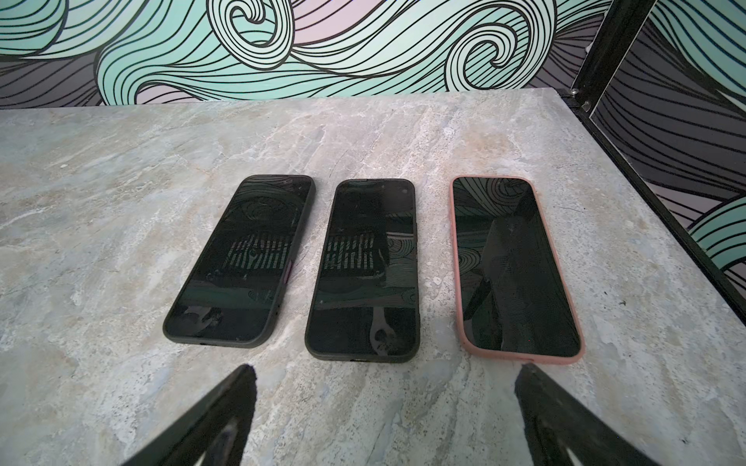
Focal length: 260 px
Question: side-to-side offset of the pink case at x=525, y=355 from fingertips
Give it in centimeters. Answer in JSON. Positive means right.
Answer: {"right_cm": 8.7}

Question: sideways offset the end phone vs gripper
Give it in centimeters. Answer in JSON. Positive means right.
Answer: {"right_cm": -10.8}

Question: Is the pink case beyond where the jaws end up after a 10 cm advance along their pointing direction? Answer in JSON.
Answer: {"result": false}

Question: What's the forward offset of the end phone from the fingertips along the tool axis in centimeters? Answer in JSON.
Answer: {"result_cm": 11.2}

